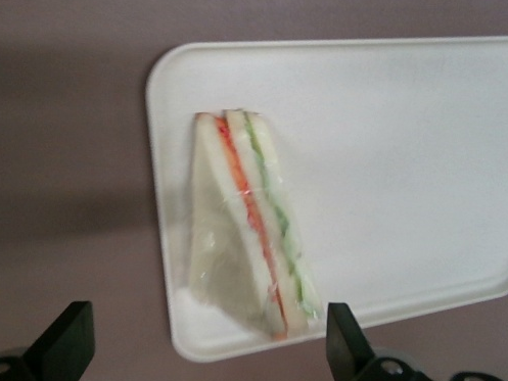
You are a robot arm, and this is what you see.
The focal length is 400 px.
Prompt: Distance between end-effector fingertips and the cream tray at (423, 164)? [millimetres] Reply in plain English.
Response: 254 mm in a straight line.

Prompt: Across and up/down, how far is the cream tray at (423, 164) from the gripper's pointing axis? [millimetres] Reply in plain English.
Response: Move the gripper 170 mm to the right and 35 mm up.

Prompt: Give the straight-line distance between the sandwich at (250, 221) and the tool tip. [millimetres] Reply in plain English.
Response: Looks like 98 mm.

